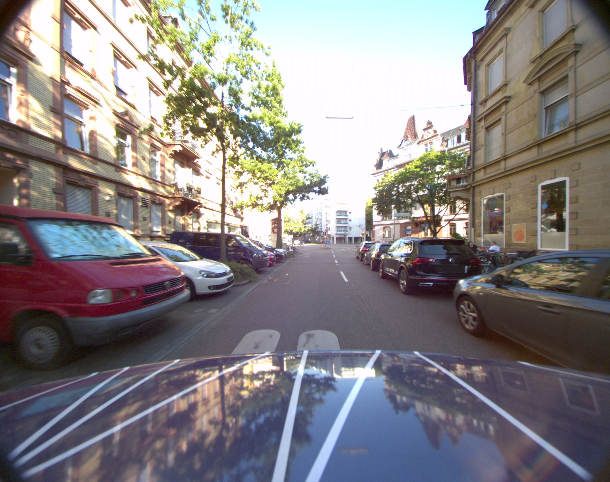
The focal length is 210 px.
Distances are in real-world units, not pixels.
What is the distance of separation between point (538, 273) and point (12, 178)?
1439 centimetres

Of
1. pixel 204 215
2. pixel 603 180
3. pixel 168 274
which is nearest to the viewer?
pixel 168 274

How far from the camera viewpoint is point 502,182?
35.3 ft

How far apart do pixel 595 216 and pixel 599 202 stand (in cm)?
46

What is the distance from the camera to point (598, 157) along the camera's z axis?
715 cm

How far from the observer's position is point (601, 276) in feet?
6.37

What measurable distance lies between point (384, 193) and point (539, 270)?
101 feet

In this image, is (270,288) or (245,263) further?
(245,263)

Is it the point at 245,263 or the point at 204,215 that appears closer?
the point at 245,263

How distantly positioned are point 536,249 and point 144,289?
13.6 meters

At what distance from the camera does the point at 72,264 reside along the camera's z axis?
2.78 meters

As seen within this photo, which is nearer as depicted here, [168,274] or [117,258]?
[117,258]

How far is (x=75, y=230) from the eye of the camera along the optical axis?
3226 mm

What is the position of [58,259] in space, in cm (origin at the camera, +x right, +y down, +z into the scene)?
(-318, 21, 275)

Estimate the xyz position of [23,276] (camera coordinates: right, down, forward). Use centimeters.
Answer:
(-325, 38, 246)

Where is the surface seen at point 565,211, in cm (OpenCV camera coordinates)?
(977, -121, 806)

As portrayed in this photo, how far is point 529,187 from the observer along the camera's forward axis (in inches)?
372

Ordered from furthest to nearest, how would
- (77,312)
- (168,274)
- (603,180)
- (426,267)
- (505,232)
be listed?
(505,232)
(603,180)
(426,267)
(168,274)
(77,312)

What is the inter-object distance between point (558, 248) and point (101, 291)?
45.2 ft

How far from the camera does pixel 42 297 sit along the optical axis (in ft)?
7.89

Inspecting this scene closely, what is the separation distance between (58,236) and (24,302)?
1.10 meters

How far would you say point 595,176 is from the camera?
7.24 metres

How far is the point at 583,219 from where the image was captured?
758 cm
